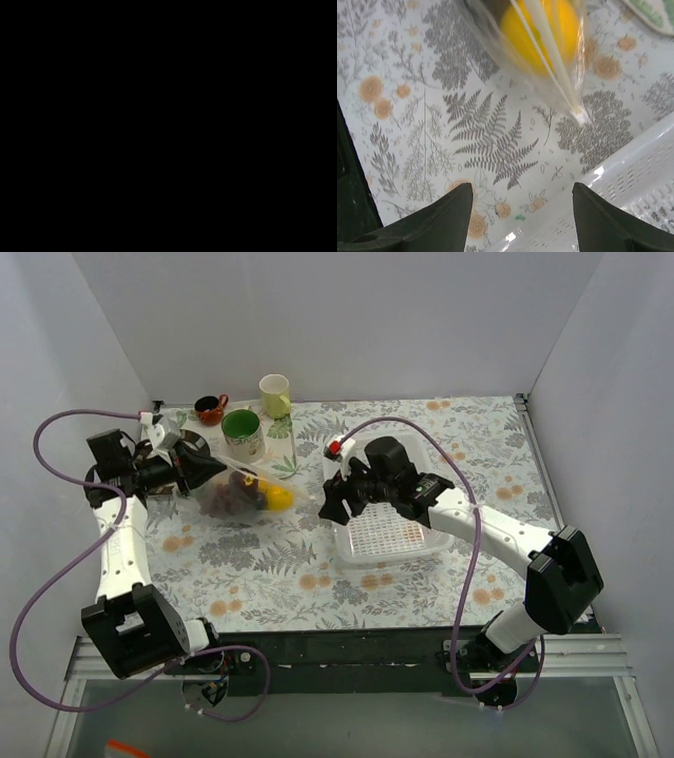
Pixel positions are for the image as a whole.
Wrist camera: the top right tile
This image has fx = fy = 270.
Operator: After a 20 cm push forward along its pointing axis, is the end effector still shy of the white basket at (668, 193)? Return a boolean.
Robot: false
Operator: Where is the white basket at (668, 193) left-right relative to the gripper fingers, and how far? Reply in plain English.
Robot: Centering the tool tip on the white basket at (668, 193) calls for a sideways translation of 15.6 cm to the right.
